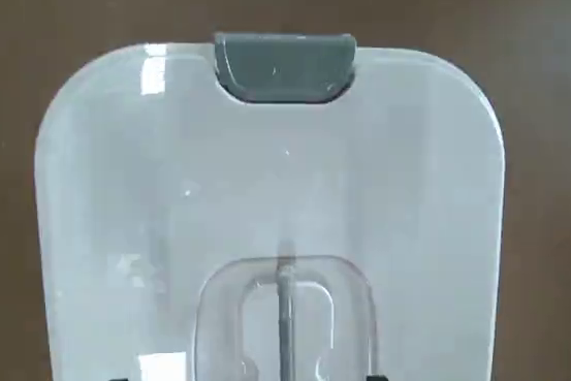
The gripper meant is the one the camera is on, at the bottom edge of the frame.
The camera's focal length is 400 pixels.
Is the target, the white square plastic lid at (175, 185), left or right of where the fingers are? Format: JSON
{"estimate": "left"}
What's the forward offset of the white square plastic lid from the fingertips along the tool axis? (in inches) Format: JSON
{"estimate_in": 1.6}
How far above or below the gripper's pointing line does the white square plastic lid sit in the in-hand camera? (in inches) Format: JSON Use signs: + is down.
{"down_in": -3.0}
